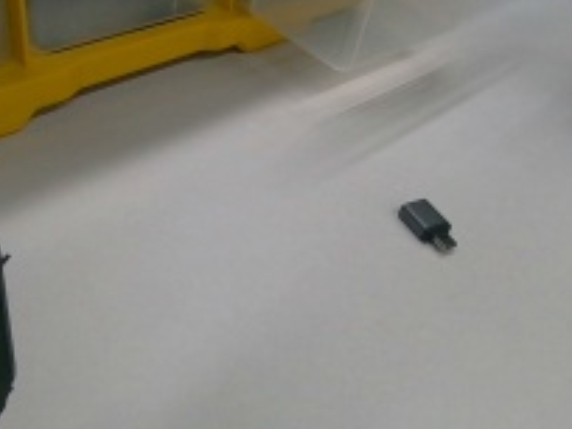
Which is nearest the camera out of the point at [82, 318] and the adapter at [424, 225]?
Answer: the point at [82, 318]
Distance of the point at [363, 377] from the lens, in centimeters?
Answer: roughly 20.5 cm
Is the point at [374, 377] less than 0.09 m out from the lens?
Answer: no
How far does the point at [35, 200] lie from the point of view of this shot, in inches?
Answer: roughly 9.2 in
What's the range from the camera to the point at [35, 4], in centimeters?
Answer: roughly 24.8 cm
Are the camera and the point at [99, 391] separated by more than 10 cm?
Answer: yes
